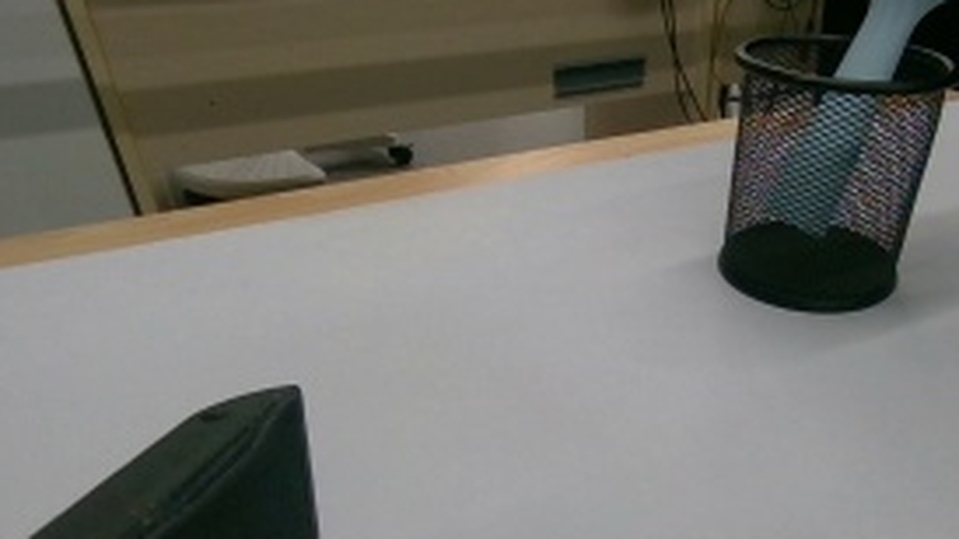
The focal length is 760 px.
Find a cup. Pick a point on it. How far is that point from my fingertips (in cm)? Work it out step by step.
Where the fingertips would meet: at (653, 417), depth ≈ 11.4 cm
Cup: at (831, 134), depth ≈ 29.4 cm
Ahead = object depth − fingertip depth = 29.4 − 11.4 = 18.0 cm
Right of the fingertips ≈ 8.4 cm
Down from the fingertips ≈ -9.8 cm
Straight-line distance = √(ahead² + right² + down²) = √(18.0² + 8.4² + (-9.8)²) = 22.1 cm
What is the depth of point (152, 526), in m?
0.062
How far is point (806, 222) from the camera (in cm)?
31.6
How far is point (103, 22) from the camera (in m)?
1.140
